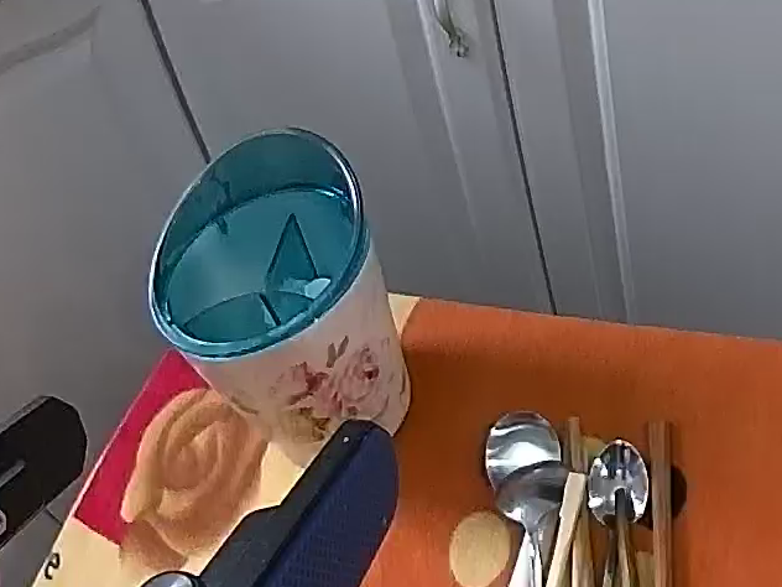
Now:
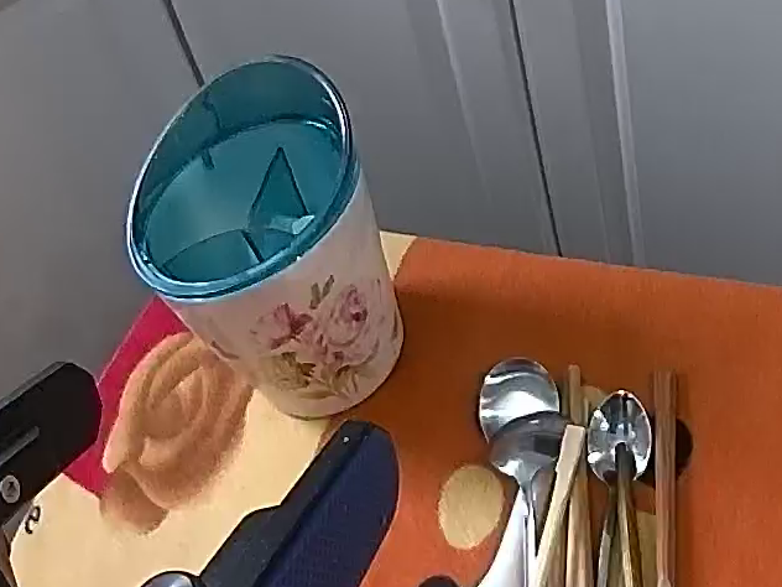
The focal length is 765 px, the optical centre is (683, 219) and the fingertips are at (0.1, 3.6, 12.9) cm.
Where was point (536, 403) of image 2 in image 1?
[539, 453]
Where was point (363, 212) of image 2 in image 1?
[373, 276]
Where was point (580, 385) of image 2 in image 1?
[580, 436]
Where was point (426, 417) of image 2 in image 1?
[434, 468]
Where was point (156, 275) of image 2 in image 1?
[179, 335]
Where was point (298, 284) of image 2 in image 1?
[316, 344]
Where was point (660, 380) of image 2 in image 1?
[655, 430]
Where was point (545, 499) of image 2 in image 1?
[550, 542]
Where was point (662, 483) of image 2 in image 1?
[659, 525]
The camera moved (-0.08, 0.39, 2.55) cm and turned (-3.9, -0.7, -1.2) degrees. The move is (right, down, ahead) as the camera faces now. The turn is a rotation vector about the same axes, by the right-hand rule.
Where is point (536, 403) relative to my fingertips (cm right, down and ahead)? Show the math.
Same point in image 1: (539, 453)
Lens distortion: too large to triangulate
Depth by eye: about 34.5 cm
Right of the camera: about -6.9 cm
Down from the camera: about 8.5 cm
From the fingertips = (right, down, depth) - fingertips = (-6.9, 8.5, 34.5) - (0.1, 3.6, 12.9) = (-7.0, 4.9, 21.6) cm
Between the fingers? no
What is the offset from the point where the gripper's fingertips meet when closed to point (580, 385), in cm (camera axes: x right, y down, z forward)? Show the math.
Same point in image 1: (580, 436)
Lens distortion: small
With the camera's turn undone = (580, 436) rotated by (3.9, 0.7, 1.2) degrees = (587, 378)
Disparity in x = 587 - 580 = 7 px, too small to triangulate
Depth by eye: about 35.8 cm
Right of the camera: about -4.9 cm
Down from the camera: about 7.9 cm
From the fingertips = (right, down, depth) - fingertips = (-4.9, 7.9, 35.8) - (0.1, 3.6, 12.9) = (-5.0, 4.3, 22.9) cm
Between the fingers? no
